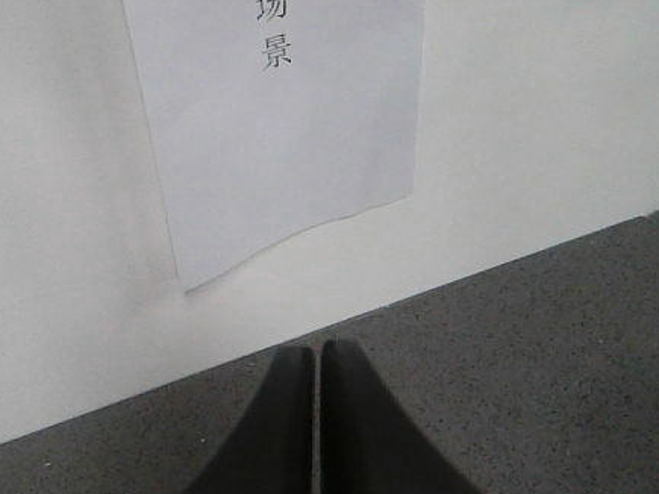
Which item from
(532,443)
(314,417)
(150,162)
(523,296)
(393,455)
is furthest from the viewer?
(523,296)

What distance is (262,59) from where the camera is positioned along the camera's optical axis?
18.28 inches

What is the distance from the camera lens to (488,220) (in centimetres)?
65.1

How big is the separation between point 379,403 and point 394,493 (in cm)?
2.0

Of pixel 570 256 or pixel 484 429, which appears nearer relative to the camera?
pixel 484 429

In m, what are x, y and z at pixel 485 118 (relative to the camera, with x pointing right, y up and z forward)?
(0.122, 0.100, 0.581)

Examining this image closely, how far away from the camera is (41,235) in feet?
1.605

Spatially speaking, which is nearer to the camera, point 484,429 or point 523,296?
point 484,429

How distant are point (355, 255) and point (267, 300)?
0.081 m

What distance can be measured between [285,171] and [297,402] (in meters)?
0.433

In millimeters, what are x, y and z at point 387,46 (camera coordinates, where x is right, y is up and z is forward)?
(40, 136, 501)

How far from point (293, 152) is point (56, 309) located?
200 millimetres

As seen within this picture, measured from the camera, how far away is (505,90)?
57.2 cm

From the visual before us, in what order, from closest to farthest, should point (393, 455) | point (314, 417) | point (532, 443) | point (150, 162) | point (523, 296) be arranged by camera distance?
point (393, 455)
point (314, 417)
point (150, 162)
point (532, 443)
point (523, 296)

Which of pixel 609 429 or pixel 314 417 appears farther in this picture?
pixel 609 429

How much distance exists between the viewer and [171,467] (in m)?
0.557

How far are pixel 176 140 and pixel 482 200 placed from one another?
288 millimetres

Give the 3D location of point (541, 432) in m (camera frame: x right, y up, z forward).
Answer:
(0.154, -0.134, 0.558)

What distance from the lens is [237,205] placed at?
20.20 inches

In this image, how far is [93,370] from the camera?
22.67 inches

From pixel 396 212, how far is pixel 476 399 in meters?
0.156

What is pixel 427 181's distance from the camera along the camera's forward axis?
59.7cm

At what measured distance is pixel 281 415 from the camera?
3.64 inches
